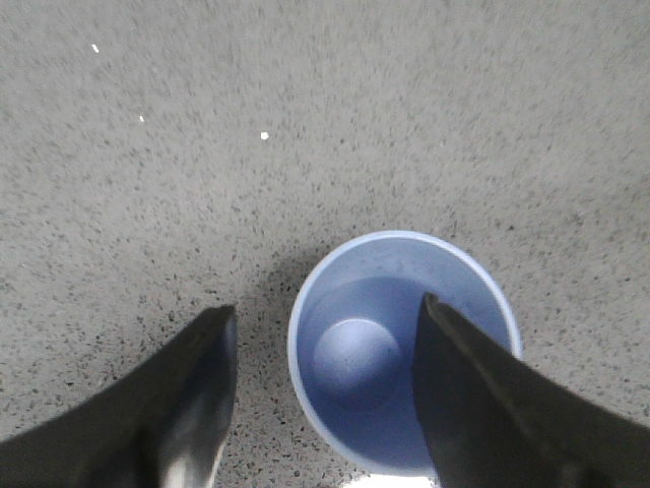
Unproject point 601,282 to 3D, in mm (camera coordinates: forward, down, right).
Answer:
(291, 35, 160)

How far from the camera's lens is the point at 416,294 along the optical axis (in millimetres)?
219

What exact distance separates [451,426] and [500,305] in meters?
0.087

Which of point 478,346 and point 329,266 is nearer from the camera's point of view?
point 478,346

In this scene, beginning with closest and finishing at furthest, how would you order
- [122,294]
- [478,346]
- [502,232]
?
[478,346]
[122,294]
[502,232]

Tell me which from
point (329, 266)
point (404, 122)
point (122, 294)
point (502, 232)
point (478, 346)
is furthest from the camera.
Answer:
point (404, 122)

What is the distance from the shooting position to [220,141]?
303 millimetres

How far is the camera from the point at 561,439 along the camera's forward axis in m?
0.065

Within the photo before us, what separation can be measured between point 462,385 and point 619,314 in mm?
242

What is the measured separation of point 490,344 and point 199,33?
301 mm

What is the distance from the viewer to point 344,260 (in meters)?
0.185

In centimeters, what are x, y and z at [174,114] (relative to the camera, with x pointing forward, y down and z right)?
(30.7, -6.6, -9.3)

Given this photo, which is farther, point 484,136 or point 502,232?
point 484,136

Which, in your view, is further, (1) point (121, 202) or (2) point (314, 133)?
(2) point (314, 133)

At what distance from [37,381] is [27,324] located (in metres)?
0.029

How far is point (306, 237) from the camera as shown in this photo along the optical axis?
28.7 cm

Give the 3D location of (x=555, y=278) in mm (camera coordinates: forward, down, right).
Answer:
(289, 33, 132)

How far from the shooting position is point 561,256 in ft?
0.965

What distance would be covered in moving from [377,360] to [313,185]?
0.107 m

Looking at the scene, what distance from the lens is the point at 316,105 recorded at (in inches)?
12.55

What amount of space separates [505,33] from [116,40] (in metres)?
0.264

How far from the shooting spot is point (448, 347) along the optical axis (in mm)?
98

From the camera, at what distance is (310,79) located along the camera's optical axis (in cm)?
32.5
